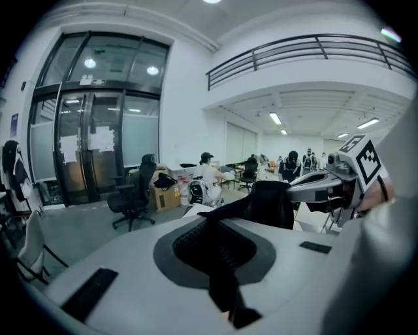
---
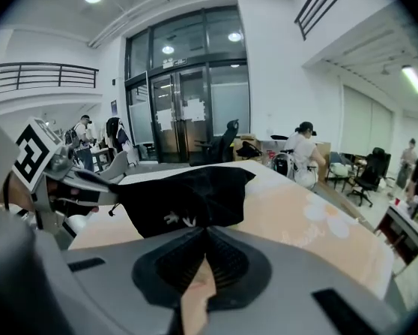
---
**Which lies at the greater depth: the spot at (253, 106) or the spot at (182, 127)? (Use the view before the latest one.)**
The spot at (253, 106)

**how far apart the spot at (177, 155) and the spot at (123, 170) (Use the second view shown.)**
Roughly 6.2 ft

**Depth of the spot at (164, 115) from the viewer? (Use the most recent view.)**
Roughly 9.0 ft

